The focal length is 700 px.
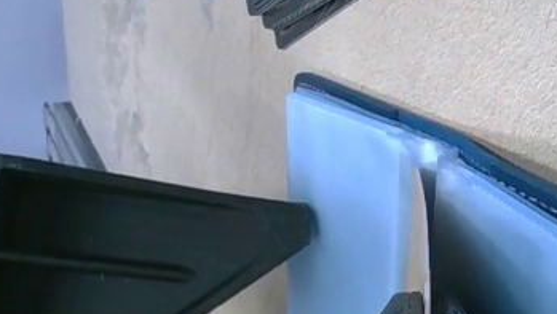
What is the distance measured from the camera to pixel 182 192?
7.82 inches

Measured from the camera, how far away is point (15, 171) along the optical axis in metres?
0.187

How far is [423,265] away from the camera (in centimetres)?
14.5

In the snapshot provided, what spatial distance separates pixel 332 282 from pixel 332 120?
48 millimetres

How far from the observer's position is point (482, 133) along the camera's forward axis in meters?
0.144

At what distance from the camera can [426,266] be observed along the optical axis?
0.143 metres

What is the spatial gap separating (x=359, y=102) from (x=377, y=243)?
39 mm

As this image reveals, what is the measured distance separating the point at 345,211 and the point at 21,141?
591 millimetres

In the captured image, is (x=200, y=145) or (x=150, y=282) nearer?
(x=150, y=282)

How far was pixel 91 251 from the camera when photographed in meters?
0.195

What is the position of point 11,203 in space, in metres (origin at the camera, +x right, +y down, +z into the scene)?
(-0.064, 0.012, 0.190)

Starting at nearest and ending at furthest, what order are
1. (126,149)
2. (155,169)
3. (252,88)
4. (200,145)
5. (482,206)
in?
(482,206), (252,88), (200,145), (155,169), (126,149)

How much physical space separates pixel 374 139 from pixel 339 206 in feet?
0.093

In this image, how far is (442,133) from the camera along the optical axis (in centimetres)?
15.5

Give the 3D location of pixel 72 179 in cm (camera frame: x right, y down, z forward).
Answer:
(-5.1, 0.6, 19.2)

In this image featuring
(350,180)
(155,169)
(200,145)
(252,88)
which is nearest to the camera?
(350,180)

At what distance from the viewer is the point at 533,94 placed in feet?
0.422

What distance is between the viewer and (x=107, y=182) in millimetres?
194

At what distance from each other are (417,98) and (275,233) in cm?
6.1

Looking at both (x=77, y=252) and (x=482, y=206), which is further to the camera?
(x=77, y=252)

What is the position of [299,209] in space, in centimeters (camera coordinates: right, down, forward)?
(0.7, 1.5, 20.4)

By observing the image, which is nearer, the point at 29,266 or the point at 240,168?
the point at 29,266
